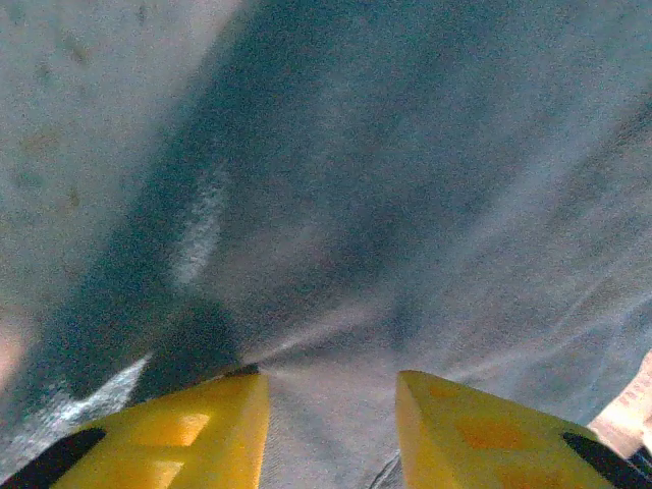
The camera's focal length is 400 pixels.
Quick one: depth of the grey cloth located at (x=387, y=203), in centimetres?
It's 8.4 cm away.
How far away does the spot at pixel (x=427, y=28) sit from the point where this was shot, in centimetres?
Roughly 6.7 cm.
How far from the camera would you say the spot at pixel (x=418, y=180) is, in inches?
Depth: 3.3 in.
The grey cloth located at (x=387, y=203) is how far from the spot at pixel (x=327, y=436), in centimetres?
approx 8.1 cm
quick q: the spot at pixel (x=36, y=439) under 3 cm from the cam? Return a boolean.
False
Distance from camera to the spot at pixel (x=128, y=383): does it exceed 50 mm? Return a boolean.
True
